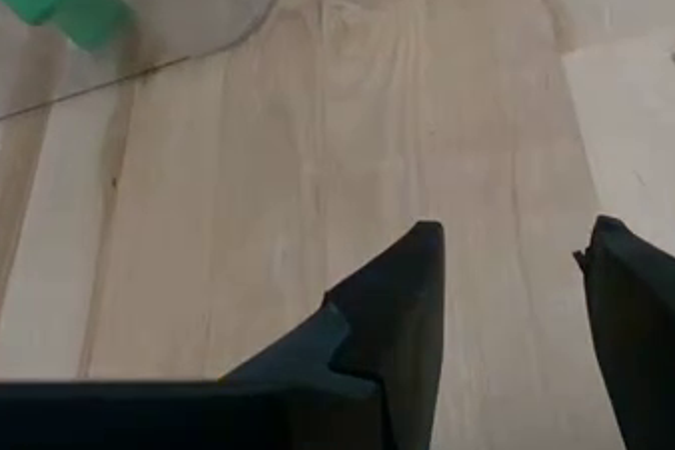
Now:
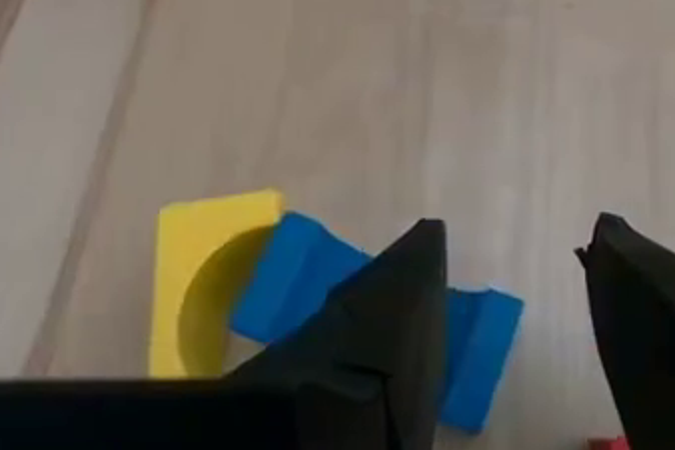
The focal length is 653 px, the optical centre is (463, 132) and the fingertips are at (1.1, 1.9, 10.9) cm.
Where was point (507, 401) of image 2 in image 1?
out of view
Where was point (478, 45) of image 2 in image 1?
[359, 192]
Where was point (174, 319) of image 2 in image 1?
out of view
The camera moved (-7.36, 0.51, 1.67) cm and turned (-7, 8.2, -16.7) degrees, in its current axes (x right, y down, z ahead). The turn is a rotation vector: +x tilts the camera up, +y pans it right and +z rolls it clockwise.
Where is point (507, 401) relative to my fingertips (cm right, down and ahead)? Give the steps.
Same point in image 1: out of view, so can't triangulate
Depth by eye ≈ 16.1 cm
Right of the camera = (x - centre x) · depth / focal length = (507 - 463) · 16.1 / 653 = 1.1 cm
Down from the camera = (y - centre y) · depth / focal length = (401 - 132) · 16.1 / 653 = 6.6 cm
From the fingertips = (right, down, depth) - fingertips = (1.1, 6.6, 16.1) - (1.1, 1.9, 10.9) = (0.0, 4.7, 5.2) cm
Between the fingers? no
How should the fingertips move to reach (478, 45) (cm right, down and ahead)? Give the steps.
Same point in image 1: (359, 192)
Lens distortion: small
Without the rotation = (359, 192) rotated by (7, -8.2, 16.7) degrees = (260, 66)
Shift in x = 260 - 478 = -218 px
Pixels from centre = 260 - 463 = -203 px
Depth = (focal length · move right - pixels from centre · move ahead) / shift = (653 · (-7.36) - (-203) · 1.67) / (-218) = (-4806.08 - (-339.01)) / (-218) = -4467.07 / (-218) = 20.5 cm
Right of the camera = (x - centre x) · depth / focal length = (478 - 463) · 20.5 / 653 = 0.5 cm
Down from the camera = (y - centre y) · depth / focal length = (45 - 132) · 20.5 / 653 = -2.7 cm
From the fingertips = (right, down, depth) - fingertips = (0.5, -2.7, 20.5) - (1.1, 1.9, 10.9) = (-0.6, -4.6, 9.6) cm
Between the fingers? no
